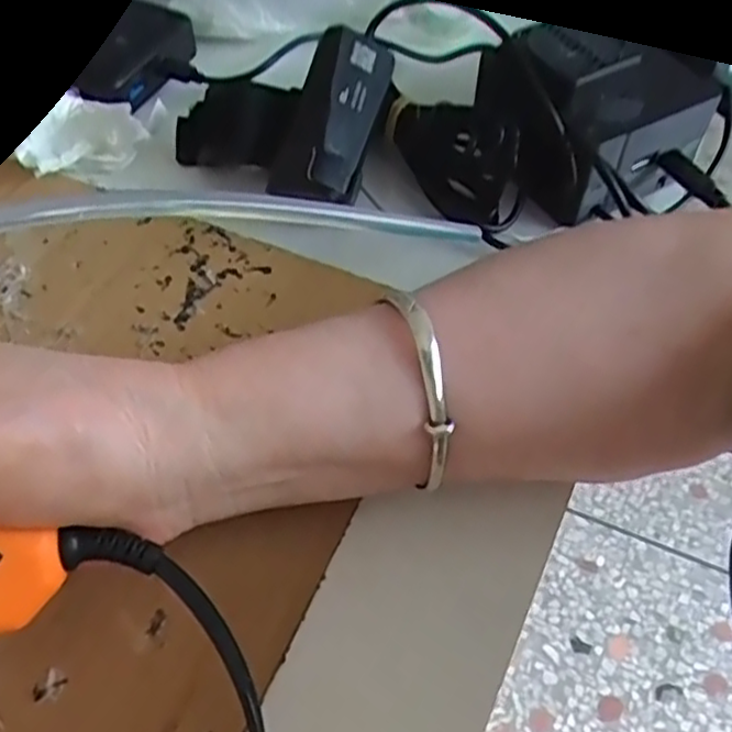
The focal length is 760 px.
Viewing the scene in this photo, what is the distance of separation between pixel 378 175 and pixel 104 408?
0.643 feet

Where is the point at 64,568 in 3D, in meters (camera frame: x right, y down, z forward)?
(-0.080, 0.053, 0.199)

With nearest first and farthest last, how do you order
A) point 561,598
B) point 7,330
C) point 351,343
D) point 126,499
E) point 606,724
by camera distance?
point 126,499 → point 351,343 → point 7,330 → point 606,724 → point 561,598

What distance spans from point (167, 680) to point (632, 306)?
0.171 metres

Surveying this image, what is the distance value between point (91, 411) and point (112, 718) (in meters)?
0.089

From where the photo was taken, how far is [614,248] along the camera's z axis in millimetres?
225

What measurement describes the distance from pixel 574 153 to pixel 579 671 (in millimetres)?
847

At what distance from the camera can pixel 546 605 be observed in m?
1.020

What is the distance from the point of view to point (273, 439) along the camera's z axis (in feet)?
0.677

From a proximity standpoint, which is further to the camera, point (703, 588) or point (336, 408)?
point (703, 588)

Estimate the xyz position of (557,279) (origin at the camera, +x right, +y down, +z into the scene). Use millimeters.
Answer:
(57, -26, 227)

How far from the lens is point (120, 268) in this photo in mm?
306

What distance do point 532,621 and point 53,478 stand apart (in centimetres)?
93.2

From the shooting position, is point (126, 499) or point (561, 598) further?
point (561, 598)

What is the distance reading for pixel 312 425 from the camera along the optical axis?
207 millimetres

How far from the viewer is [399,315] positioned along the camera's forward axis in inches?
8.70

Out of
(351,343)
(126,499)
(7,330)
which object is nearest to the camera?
(126,499)

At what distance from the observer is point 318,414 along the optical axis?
0.207 metres

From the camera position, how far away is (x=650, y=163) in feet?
1.059

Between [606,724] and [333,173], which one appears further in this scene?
[606,724]

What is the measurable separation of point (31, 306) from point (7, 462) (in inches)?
5.35

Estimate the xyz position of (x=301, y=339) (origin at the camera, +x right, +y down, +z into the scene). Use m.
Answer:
(-0.018, -0.008, 0.217)

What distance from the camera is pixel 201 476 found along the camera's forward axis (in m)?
0.203
